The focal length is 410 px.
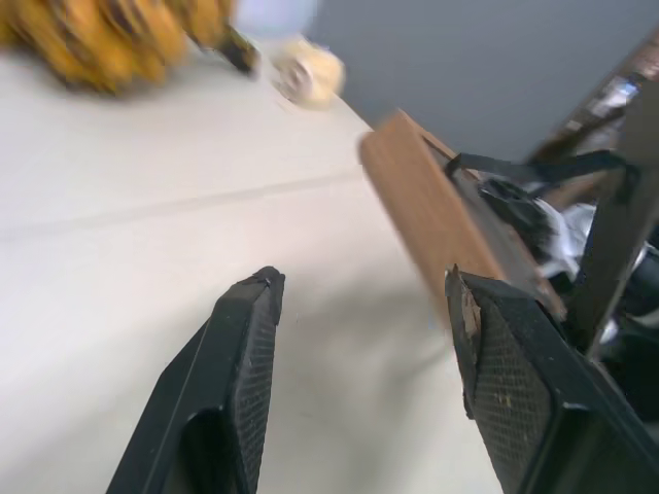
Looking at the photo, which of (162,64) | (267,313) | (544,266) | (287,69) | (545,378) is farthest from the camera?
(287,69)

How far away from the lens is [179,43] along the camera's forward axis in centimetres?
41.2

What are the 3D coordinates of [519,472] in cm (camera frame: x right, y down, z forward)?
(3.1, 3.6, 6.5)

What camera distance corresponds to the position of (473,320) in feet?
0.276

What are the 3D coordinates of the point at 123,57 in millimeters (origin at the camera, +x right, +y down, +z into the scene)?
(-196, -184, 386)

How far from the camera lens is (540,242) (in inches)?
10.52

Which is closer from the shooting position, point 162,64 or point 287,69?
point 162,64

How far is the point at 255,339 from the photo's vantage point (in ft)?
0.243

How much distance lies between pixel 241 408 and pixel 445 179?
0.116 meters

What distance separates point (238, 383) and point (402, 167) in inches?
4.55

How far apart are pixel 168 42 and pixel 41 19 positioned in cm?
10.5

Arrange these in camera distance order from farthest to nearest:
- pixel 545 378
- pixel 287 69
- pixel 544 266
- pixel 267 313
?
pixel 287 69 > pixel 544 266 > pixel 267 313 > pixel 545 378

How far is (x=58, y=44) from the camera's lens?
365 millimetres

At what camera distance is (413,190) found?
155mm

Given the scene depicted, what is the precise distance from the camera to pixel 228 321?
7.3 cm

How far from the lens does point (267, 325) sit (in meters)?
0.085

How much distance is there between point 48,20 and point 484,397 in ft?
1.493

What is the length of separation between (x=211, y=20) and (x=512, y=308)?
18.48 inches

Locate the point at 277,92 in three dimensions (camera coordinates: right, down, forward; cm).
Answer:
(-8.4, -26.0, 67.2)

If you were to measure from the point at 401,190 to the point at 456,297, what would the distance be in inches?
2.71

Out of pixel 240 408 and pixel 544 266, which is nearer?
pixel 240 408

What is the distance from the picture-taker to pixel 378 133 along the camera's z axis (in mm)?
162

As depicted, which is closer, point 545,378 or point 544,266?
point 545,378
